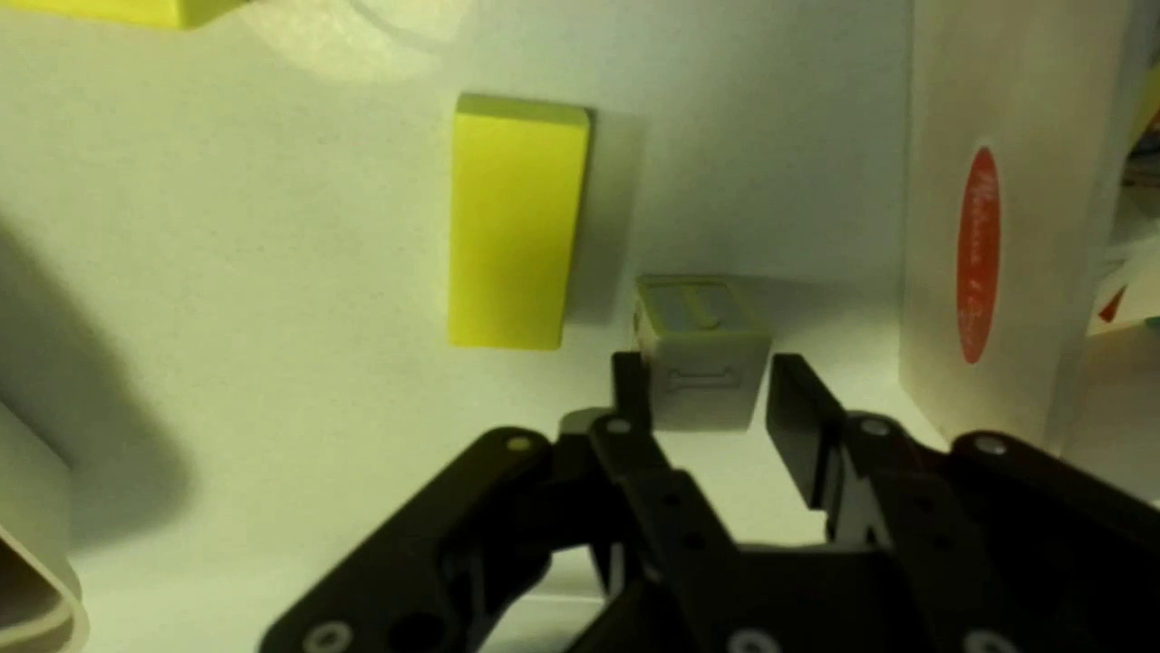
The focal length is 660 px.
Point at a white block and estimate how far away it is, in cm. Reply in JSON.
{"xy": [705, 336], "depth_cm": 15.4}
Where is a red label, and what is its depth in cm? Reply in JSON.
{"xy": [980, 248], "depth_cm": 14.2}
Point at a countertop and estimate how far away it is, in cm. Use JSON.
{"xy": [219, 327], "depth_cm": 17.6}
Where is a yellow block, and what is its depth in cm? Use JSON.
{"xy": [520, 219], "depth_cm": 15.2}
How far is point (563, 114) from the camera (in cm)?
14.7
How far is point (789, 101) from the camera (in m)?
0.16
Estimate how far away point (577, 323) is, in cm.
18.6
